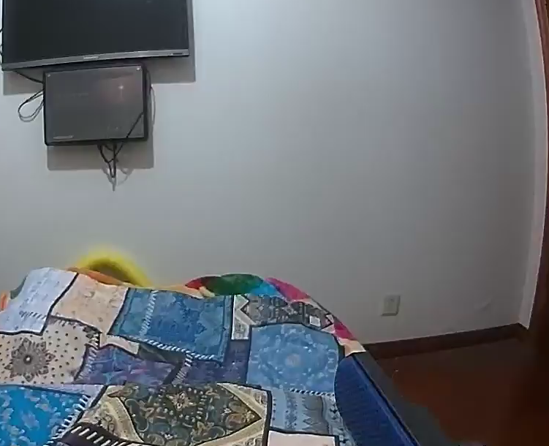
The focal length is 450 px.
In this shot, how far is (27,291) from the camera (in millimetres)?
894

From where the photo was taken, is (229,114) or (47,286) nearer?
(47,286)

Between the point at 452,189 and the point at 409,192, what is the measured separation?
0.760 feet

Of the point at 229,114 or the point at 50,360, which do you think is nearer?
the point at 50,360

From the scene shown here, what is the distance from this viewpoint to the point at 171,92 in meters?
1.62

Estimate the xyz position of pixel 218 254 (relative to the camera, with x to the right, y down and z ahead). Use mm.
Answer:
(-217, 124, 1763)

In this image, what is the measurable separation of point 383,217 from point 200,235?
0.77m

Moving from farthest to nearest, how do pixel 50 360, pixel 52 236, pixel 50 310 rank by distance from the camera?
pixel 52 236 → pixel 50 310 → pixel 50 360

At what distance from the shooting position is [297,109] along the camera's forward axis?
1732mm

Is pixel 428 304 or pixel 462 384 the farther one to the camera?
pixel 428 304

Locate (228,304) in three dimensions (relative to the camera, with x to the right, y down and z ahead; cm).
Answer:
(-10.4, 18.7, 103.2)

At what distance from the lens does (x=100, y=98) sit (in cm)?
150.1

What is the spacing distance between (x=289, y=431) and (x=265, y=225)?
1255 millimetres

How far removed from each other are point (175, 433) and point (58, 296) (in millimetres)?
544

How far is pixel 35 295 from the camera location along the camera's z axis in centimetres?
88.9

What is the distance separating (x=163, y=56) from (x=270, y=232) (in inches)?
30.96

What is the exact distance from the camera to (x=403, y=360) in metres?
1.98

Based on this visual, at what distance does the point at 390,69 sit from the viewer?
1788 mm

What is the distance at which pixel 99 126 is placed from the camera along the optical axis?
4.978ft

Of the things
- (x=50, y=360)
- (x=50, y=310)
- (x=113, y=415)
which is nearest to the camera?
(x=113, y=415)

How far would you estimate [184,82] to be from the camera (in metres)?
1.63

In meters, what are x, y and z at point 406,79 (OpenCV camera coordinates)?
(0.583, -0.595, 1.807)

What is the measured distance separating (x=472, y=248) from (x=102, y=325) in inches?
68.13
